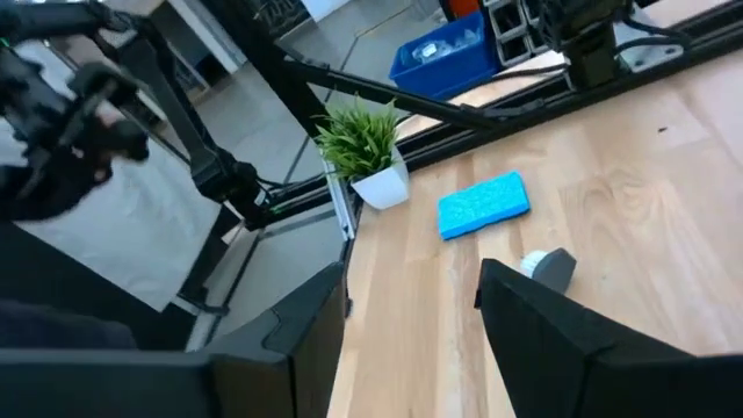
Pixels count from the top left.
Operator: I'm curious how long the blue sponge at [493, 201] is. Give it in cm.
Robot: 10.3
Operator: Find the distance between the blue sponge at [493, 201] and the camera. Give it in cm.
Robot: 43.0
